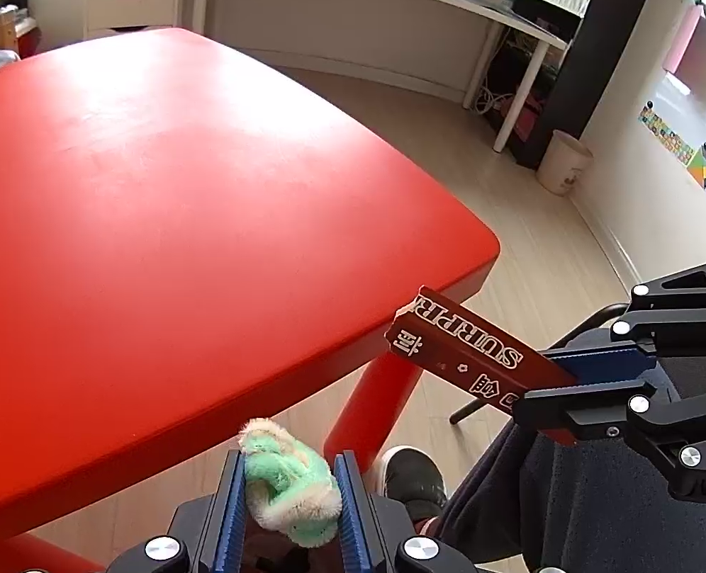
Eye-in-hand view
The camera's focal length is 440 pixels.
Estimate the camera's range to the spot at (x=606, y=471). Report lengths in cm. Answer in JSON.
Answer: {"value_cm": 22.2}
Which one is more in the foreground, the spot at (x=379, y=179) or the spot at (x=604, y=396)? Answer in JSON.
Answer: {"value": "spot at (x=604, y=396)"}
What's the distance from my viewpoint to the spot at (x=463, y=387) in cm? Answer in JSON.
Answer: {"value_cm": 15.5}
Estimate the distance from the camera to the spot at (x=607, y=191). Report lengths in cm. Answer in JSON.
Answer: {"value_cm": 151.7}
